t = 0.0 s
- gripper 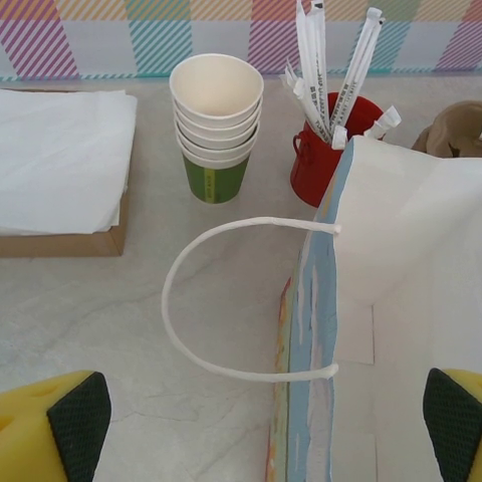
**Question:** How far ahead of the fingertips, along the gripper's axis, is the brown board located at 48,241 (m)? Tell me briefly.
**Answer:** The brown board located at 48,241 is 0.307 m ahead.

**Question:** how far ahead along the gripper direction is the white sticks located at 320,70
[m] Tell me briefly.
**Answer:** It's 0.414 m.

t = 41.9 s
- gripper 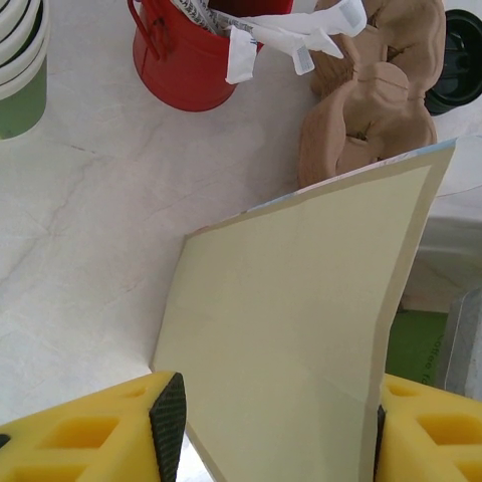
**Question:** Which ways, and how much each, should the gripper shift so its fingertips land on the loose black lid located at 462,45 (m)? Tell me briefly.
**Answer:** That's 0.205 m right, 0.078 m up and 0.381 m forward.

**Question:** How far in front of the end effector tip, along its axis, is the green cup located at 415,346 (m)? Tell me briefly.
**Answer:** Something like 0.103 m.

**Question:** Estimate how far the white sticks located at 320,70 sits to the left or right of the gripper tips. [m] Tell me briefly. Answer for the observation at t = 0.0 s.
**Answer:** Looks like 0.065 m right.

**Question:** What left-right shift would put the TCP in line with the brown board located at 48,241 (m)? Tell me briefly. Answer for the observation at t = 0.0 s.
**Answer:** About 0.228 m left, I think.

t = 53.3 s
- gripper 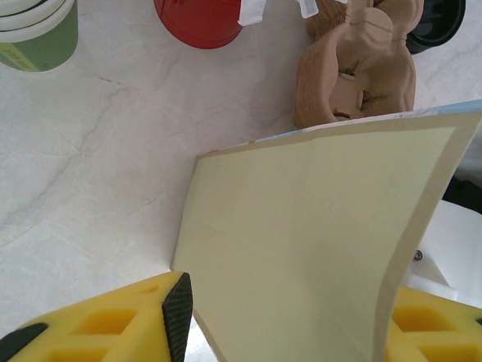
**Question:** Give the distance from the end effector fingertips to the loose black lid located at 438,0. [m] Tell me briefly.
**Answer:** Around 0.426 m, I'd say.

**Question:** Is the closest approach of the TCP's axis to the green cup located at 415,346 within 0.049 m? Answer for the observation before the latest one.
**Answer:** No.

